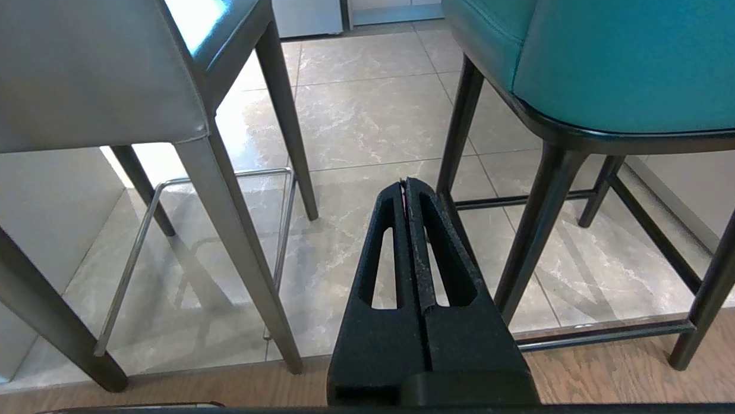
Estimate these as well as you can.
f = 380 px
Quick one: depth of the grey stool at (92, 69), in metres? 0.34 metres
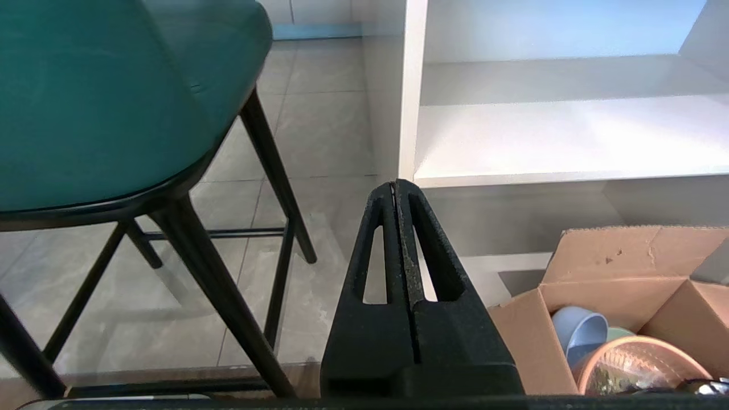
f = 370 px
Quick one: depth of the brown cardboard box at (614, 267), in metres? 0.57 metres
